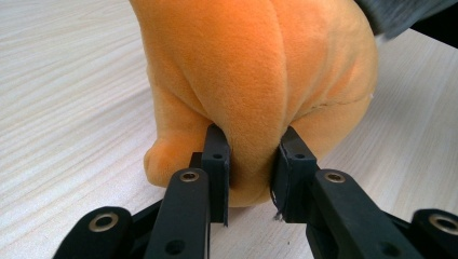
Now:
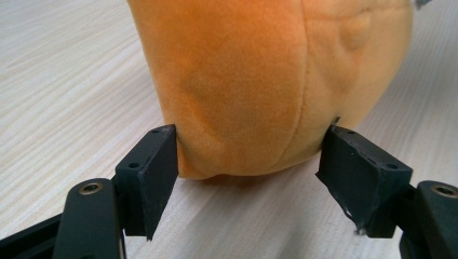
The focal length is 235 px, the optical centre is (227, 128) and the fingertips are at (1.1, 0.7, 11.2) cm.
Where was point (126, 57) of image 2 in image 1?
[119, 57]
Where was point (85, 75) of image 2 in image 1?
[75, 67]
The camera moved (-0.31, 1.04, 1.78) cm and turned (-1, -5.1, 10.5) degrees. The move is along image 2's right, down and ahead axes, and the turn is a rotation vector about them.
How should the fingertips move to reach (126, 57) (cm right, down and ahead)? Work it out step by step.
In image 1: (119, 57)
Lens distortion: small
With the camera's turn undone = (119, 57) rotated by (1, 5.1, -10.5) degrees = (132, 74)
Disparity in y = 74 - 57 = 17 px
Pixels from centre = 74 - 128 = -54 px
Depth = (focal length * move down - pixels from centre * move ahead) / disparity = (235 * 1.04 - (-54) * 1.78) / 17 = (244.4 - (-96.12)) / 17 = 340.52 / 17 = 20.0 cm
Right of the camera = (x - centre x) * depth / focal length = (126 - 227) * 20.0 / 235 = -8.6 cm
Down from the camera = (y - centre y) * depth / focal length = (57 - 128) * 20.0 / 235 = -6.0 cm
From the fingertips = (right, down, depth) - fingertips = (-8.6, -6.0, 20.0) - (1.1, 0.7, 11.2) = (-9.7, -6.7, 8.8) cm
Between the fingers? no
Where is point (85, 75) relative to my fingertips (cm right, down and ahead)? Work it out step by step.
In image 1: (75, 67)
Lens distortion: small
With the camera's turn undone = (75, 67) rotated by (1, 5.1, -10.5) degrees = (94, 91)
Disparity in y = 91 - 75 = 16 px
Pixels from centre = 91 - 128 = -37 px
Depth = (focal length * move down - pixels from centre * move ahead) / disparity = (235 * 1.04 - (-37) * 1.78) / 16 = (244.4 - (-65.86)) / 16 = 310.26 / 16 = 19.4 cm
Right of the camera ≈ -11.9 cm
Down from the camera ≈ -4.5 cm
From the fingertips = (right, down, depth) - fingertips = (-11.9, -4.5, 19.4) - (1.1, 0.7, 11.2) = (-13.0, -5.2, 8.2) cm
Between the fingers? no
